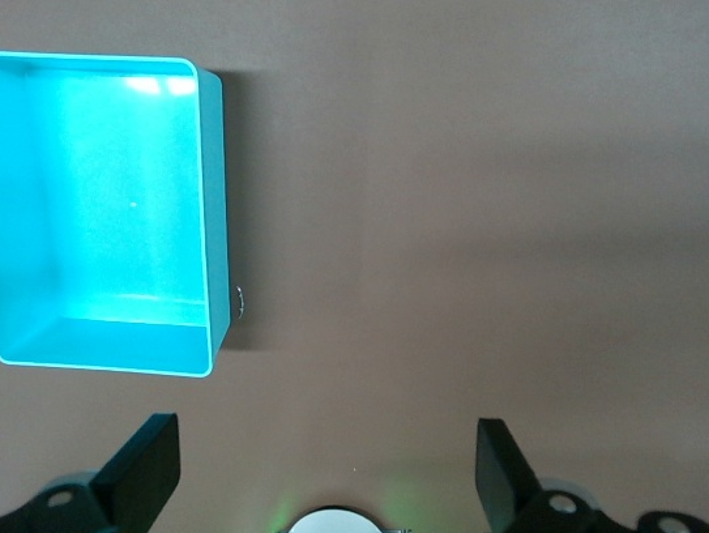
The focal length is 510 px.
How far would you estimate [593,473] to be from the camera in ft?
2.230

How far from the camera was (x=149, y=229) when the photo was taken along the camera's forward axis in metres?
0.604

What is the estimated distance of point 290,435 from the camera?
68.5cm

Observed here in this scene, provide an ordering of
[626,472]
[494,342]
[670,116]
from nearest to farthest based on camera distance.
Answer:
[670,116]
[494,342]
[626,472]

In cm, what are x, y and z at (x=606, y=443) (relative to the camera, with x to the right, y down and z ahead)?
(33.3, 23.3, 66.4)

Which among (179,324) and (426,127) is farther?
(179,324)

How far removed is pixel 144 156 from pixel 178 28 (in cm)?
14.5

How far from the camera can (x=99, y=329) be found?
2.033 feet

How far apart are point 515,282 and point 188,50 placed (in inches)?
17.84

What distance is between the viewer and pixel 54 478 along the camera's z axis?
2.385 feet

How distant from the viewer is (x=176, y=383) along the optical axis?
0.668 meters

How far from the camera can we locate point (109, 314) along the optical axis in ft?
2.101

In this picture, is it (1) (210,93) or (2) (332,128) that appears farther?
(2) (332,128)

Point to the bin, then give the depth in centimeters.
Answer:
(217, 224), 56.5 centimeters

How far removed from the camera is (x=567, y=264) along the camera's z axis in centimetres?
59.2

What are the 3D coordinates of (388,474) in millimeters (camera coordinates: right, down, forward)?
(47, 285, 696)

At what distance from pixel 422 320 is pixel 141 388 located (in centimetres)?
38.1

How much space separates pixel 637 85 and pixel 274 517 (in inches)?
28.35
